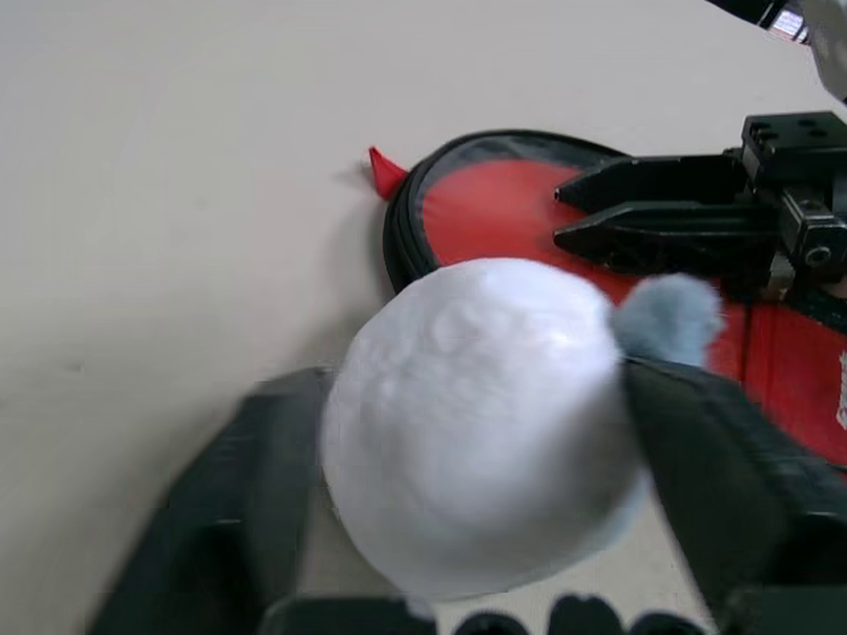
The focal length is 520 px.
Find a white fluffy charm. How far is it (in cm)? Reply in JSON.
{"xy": [483, 463], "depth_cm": 8.8}
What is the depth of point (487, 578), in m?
0.094
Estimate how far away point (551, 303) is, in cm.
10.4
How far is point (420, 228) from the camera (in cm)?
18.3
